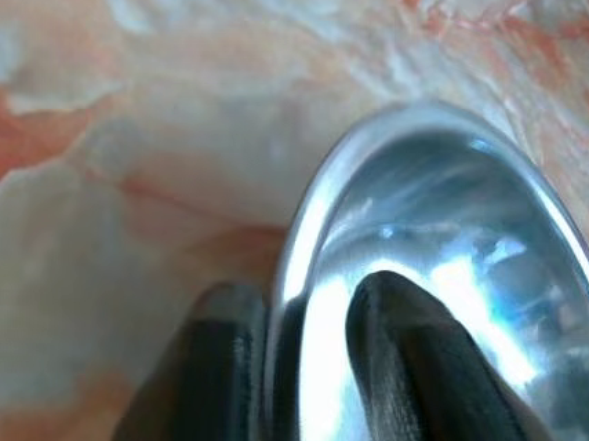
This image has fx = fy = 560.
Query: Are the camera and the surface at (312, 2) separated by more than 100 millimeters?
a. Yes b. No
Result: a.
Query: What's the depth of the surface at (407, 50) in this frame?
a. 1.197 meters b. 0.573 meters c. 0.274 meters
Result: c.
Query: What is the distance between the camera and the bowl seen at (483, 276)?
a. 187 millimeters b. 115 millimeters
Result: a.
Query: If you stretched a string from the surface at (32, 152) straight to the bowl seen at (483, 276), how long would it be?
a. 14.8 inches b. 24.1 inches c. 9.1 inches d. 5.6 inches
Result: d.
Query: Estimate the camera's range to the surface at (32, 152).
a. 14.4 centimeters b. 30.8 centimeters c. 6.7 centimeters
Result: a.
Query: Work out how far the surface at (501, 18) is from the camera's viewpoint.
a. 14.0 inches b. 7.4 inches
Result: a.
